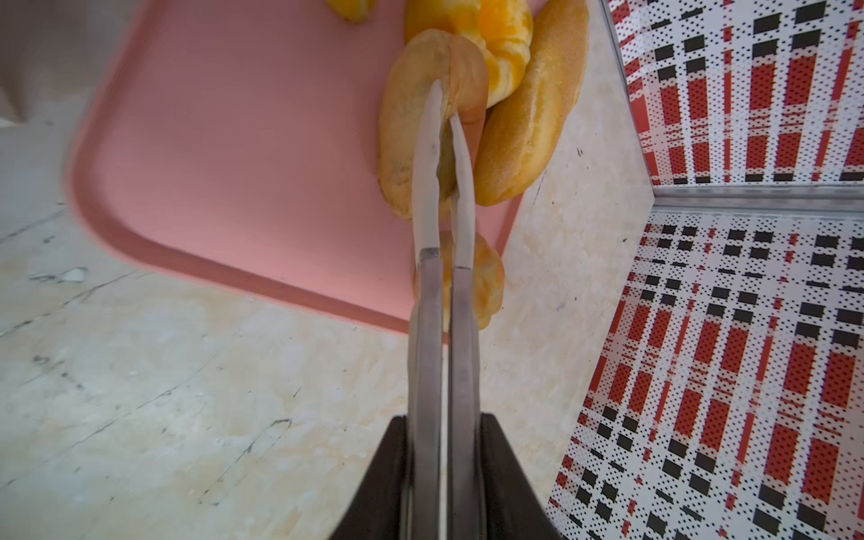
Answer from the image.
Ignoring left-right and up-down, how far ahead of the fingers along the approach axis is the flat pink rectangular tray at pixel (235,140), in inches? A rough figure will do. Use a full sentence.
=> Counting only the direction the gripper points, the flat pink rectangular tray at pixel (235,140) is ahead of the jaw tips by 4 in.
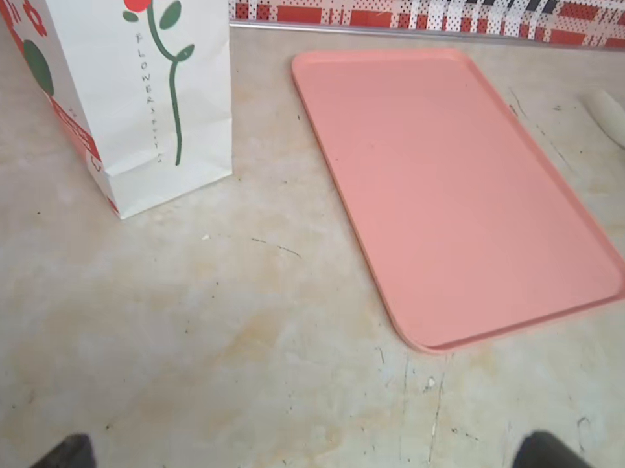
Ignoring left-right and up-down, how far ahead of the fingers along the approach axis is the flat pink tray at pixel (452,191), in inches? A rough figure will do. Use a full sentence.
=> Counting only the direction the gripper points, the flat pink tray at pixel (452,191) is ahead of the jaw tips by 14 in.
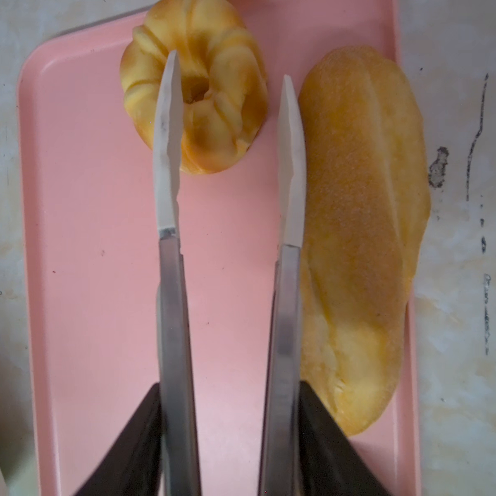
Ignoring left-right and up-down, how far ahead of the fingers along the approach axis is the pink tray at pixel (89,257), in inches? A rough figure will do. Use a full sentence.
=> Counting only the direction the gripper points, the pink tray at pixel (89,257) is ahead of the jaw tips by 5 in.
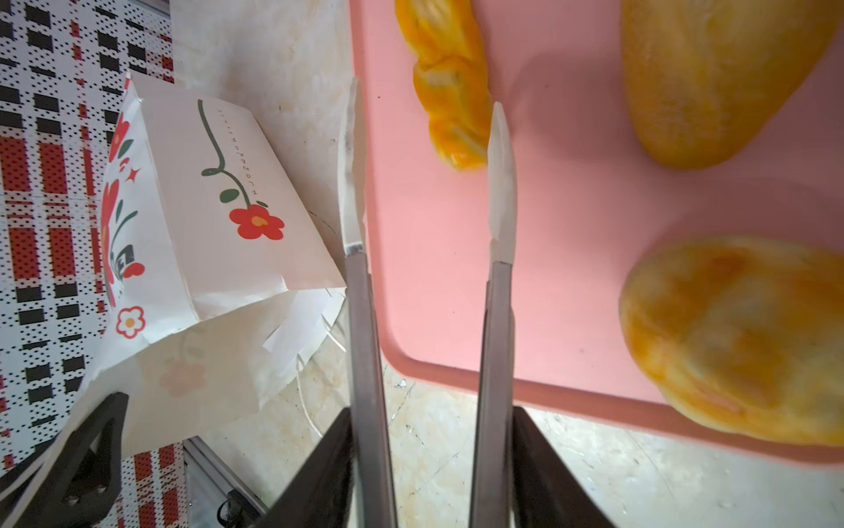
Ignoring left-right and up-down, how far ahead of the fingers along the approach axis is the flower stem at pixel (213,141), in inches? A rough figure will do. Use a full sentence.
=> Counting only the direction the gripper points, the flower stem at pixel (213,141) is ahead of the jaw tips by 9 in.
